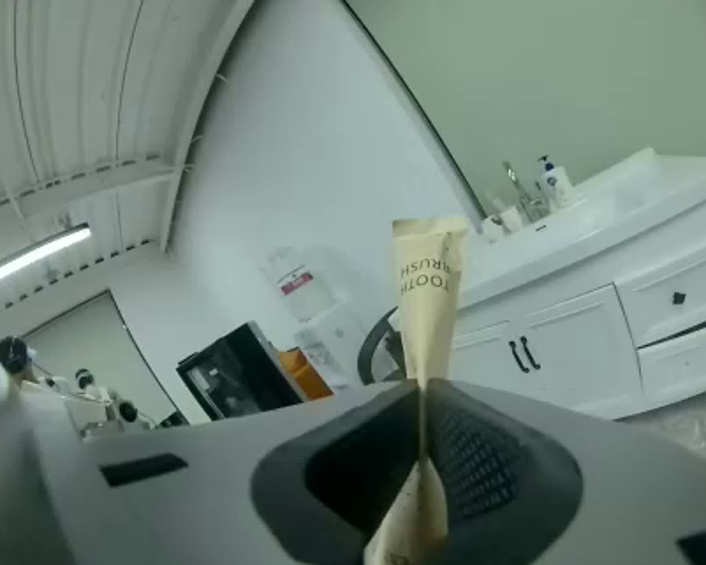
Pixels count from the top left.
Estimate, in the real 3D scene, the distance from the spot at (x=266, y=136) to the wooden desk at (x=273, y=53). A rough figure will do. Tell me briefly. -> This photo doesn't show any wooden desk.
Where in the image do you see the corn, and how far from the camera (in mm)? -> No corn in view, so I can't say.
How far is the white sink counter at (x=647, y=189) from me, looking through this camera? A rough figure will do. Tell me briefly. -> 392 mm, roughly.
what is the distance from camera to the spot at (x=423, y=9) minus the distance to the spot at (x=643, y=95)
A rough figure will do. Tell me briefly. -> I'd say 384 mm.
